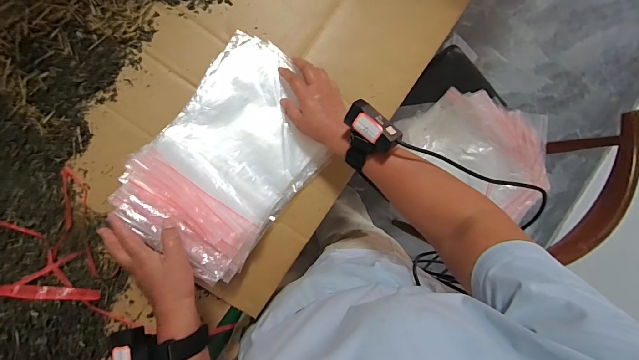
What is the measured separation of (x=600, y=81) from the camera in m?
1.44

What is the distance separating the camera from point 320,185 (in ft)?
1.79

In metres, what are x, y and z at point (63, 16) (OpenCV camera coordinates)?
(-0.366, -0.233, 0.481)

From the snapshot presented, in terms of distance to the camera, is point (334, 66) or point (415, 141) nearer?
point (334, 66)

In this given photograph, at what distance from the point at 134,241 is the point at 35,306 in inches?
8.48

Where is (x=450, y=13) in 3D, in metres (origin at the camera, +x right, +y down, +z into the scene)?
(0.218, -0.277, 0.563)

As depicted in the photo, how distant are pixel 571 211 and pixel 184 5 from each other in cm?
149.0

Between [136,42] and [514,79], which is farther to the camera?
[514,79]

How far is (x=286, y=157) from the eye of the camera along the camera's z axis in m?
0.52

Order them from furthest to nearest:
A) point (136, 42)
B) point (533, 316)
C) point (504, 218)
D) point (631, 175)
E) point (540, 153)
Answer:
point (540, 153), point (631, 175), point (136, 42), point (504, 218), point (533, 316)

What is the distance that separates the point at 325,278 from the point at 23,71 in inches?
19.71

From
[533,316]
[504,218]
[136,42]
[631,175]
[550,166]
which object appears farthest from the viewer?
[550,166]

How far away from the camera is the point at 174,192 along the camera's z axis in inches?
17.53

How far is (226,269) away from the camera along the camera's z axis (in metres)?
0.47

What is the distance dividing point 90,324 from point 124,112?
32.0cm

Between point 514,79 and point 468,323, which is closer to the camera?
point 468,323

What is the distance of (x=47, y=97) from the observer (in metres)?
0.48

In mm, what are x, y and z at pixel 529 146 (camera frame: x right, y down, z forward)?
(543, -85, 870)

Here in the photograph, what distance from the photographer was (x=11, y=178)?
17.81 inches

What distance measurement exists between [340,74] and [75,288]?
0.52 metres

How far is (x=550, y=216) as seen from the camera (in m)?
1.41

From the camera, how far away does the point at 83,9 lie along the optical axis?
48.9 cm

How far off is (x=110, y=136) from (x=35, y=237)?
173 mm
